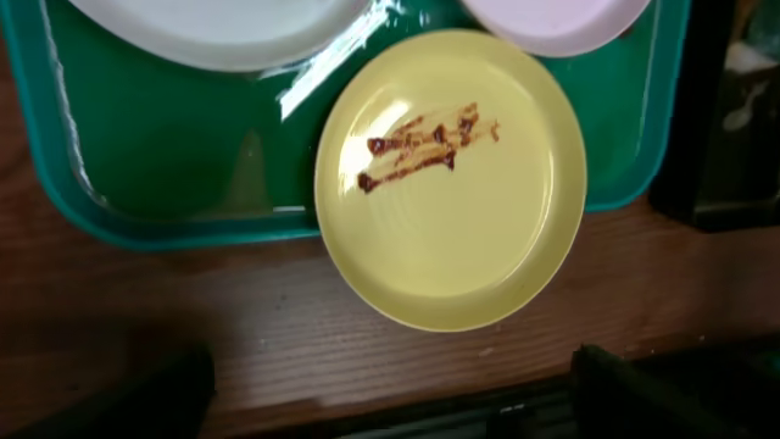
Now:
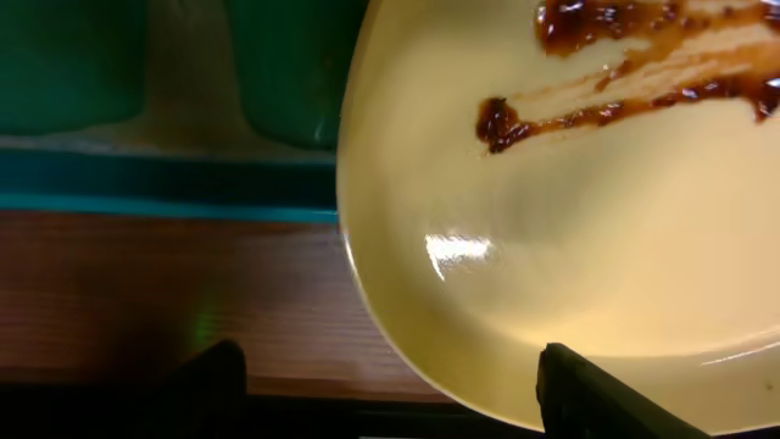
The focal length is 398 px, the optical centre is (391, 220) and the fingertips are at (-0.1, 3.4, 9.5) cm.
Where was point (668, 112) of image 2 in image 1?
[420, 171]
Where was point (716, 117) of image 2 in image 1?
[436, 171]
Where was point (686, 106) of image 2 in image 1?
[425, 168]
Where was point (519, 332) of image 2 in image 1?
[407, 289]
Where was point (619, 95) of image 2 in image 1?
[402, 167]
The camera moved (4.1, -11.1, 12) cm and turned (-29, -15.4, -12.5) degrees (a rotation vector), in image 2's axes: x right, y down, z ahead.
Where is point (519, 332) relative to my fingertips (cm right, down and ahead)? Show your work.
Same point in image 1: (407, 289)
Lens distortion: small
Corrected for the turn = (407, 289) rotated by (29, 15.4, 12.5) degrees = (529, 95)
Parallax in y = 95 - 332 = -237 px
Pixels from centre = 95 - 220 = -125 px
Depth = (focal length × move down - pixels from centre × move ahead) / parallax = (398 × (-11.1) - (-125) × 12) / (-237) = (-4417.8 - (-1500)) / (-237) = -2917.8 / (-237) = 12.3 cm
Right of the camera = (x - centre x) × depth / focal length = (519 - 391) × 12.3 / 398 = 4.0 cm
Down from the camera = (y - centre y) × depth / focal length = (332 - 220) × 12.3 / 398 = 3.5 cm
From the fingertips = (right, down, depth) - fingertips = (4.0, 3.5, 12.3) - (-0.1, 3.4, 9.5) = (4.1, 0.1, 2.8) cm
Between the fingers? no
